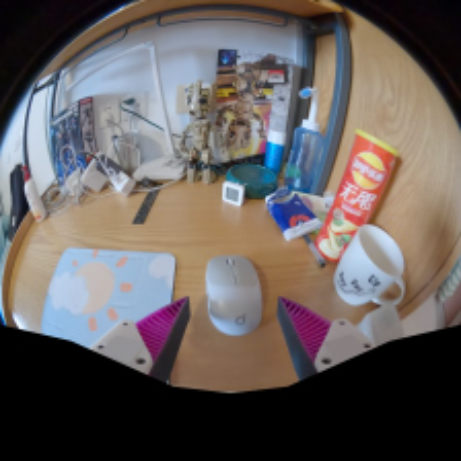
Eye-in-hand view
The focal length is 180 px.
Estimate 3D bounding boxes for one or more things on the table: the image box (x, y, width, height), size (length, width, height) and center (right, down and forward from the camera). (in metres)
white computer mouse: [206, 255, 55, 80]; [0.097, 0.060, 0.040]; [0.003, 0.074, 0.204] m

